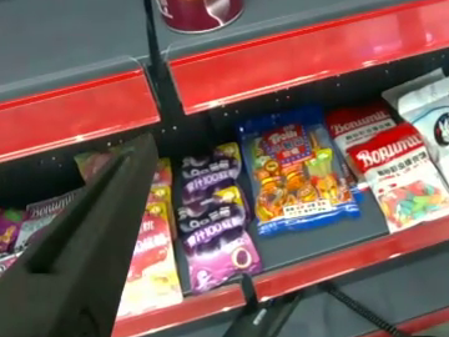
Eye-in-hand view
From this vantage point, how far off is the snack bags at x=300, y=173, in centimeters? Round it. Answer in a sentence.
The depth of the snack bags at x=300, y=173 is 67 centimeters.

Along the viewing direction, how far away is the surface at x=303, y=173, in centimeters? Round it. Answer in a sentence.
In this image, the depth of the surface at x=303, y=173 is roughly 66 centimeters.

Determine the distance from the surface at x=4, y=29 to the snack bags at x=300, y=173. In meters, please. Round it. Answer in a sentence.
The Euclidean distance from the surface at x=4, y=29 to the snack bags at x=300, y=173 measures 0.45 meters.

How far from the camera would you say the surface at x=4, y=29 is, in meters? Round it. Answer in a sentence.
The distance from the camera to the surface at x=4, y=29 is 0.36 meters.

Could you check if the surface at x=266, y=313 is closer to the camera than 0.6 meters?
No

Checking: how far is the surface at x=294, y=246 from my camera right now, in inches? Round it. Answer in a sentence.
The distance from the camera to the surface at x=294, y=246 is 25 inches.

